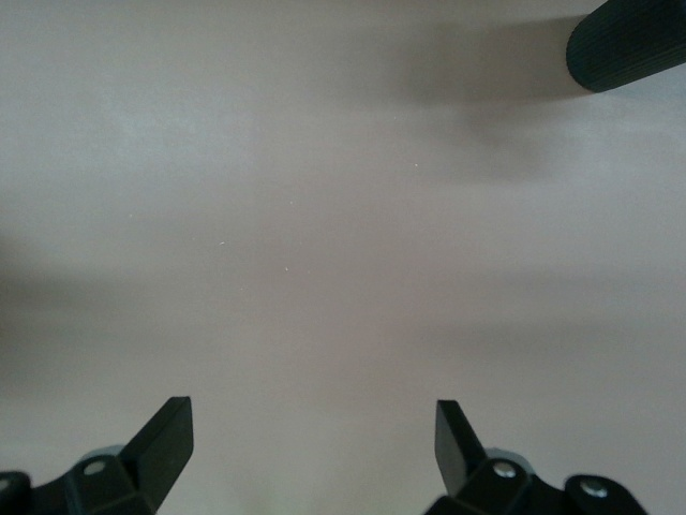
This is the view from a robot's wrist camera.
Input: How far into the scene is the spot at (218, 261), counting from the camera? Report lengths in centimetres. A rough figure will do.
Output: I'd say 58 centimetres.
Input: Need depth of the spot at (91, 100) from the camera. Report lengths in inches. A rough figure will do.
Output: Approximately 21 inches.
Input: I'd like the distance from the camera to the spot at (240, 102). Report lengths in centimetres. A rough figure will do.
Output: The camera is 54 centimetres from the spot at (240, 102).
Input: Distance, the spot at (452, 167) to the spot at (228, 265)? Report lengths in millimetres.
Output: Looks like 333 millimetres.
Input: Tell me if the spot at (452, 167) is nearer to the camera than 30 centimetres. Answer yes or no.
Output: no
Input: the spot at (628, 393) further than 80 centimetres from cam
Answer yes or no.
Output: no
